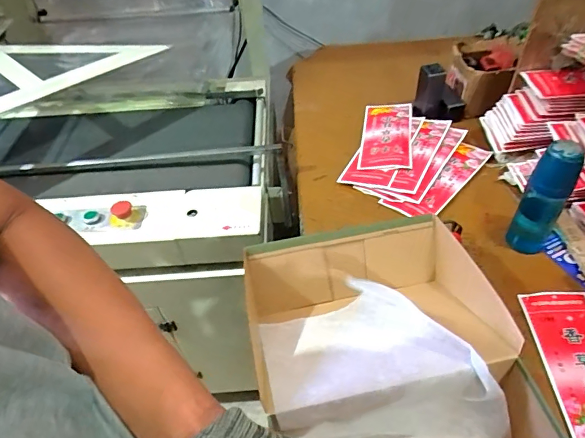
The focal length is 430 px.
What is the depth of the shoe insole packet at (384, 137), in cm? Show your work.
Edge pixels: (384, 105), (384, 170)
Real size: about 15.9 cm
Size in the image = 170 - 105 = 65 px
Distance = focal length * real size / size in the image = 430 * 15.9 / 65 = 105.2 cm
